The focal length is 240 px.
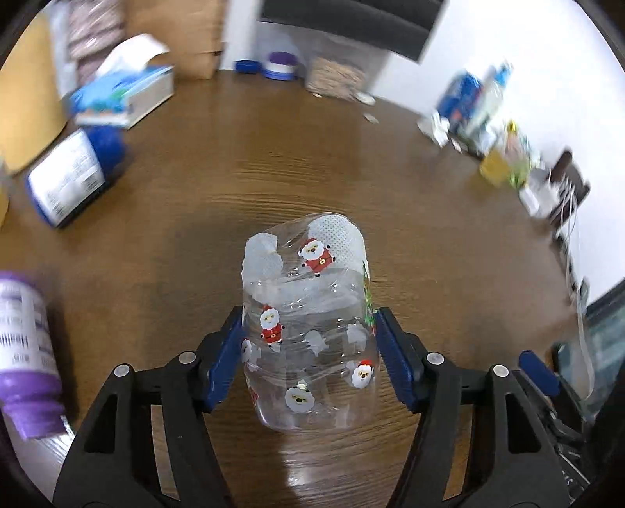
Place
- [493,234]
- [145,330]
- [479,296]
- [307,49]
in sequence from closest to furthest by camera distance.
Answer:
[145,330] < [479,296] < [493,234] < [307,49]

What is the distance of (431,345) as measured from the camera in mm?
164

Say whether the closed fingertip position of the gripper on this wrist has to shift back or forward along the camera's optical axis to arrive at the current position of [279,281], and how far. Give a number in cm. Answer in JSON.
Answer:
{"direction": "back", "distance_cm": 3.7}

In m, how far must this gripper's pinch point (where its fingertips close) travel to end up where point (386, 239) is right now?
0.11

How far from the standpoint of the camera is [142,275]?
13.6 cm

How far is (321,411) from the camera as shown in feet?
0.26

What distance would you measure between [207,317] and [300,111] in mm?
296

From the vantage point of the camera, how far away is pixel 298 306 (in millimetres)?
88

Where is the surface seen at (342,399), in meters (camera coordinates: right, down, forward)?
(0.013, 0.060, 0.081)

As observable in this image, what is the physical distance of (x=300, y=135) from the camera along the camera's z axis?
26.5 centimetres

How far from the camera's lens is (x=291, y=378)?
8.2 centimetres

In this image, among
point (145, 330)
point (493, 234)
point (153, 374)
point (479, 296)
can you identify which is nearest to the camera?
point (153, 374)

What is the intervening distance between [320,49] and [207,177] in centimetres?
30.5

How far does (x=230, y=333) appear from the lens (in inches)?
3.30

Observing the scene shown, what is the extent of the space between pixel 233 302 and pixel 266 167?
0.13 metres

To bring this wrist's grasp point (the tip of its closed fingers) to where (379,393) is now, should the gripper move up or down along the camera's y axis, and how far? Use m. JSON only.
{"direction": "down", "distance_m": 0.062}

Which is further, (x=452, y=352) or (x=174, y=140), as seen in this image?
(x=174, y=140)

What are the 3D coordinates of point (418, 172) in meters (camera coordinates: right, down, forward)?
(0.149, -0.106, 0.296)

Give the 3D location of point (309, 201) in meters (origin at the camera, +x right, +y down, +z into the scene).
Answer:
(-0.001, -0.042, 0.209)

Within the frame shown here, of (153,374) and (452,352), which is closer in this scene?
(153,374)

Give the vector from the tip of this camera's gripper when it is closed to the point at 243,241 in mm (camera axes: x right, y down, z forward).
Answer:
(-48, -40, 41)

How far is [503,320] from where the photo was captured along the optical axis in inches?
7.86

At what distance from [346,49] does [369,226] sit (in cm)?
32.5

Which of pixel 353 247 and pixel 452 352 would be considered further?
pixel 452 352

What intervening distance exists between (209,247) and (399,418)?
183mm

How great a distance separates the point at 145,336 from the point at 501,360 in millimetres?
313

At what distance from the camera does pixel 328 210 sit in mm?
209
